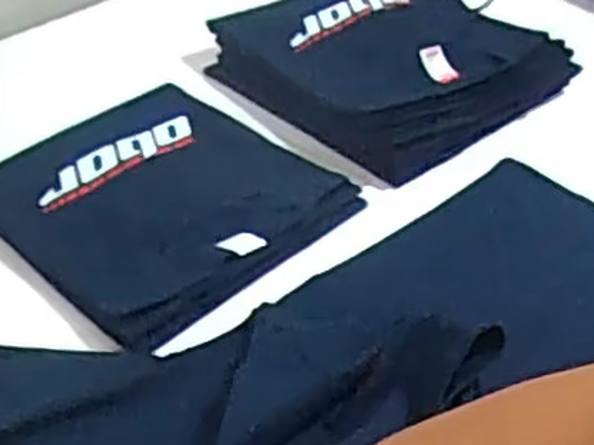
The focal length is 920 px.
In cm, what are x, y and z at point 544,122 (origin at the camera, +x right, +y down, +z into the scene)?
(29.9, -12.1, 110.3)

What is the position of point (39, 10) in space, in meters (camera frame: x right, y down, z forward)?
(-0.436, -0.359, 1.573)

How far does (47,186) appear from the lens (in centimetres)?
95.7

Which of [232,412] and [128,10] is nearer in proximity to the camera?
[232,412]

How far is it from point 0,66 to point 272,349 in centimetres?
63.0

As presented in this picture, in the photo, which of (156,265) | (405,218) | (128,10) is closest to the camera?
(156,265)

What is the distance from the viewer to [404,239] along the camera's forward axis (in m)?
0.922

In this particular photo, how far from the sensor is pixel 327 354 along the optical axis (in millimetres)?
774

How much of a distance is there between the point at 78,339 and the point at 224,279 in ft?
0.463

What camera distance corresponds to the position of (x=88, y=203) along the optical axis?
0.954 metres

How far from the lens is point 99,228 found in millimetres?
922

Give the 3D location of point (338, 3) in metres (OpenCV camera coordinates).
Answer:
(0.053, -0.277, 1.163)

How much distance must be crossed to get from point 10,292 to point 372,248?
34.7 cm

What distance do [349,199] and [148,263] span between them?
0.696ft

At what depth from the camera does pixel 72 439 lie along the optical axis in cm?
72.9

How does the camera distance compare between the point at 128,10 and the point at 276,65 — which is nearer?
the point at 276,65

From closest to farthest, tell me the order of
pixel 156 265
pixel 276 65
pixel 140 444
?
pixel 140 444
pixel 156 265
pixel 276 65

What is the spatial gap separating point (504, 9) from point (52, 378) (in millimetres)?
720

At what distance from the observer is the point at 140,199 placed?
0.957 meters

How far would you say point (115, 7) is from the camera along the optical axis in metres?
1.248

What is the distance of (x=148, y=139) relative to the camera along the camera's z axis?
1014 mm

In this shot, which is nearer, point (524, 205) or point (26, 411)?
point (26, 411)

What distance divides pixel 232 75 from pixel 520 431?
82.1 cm
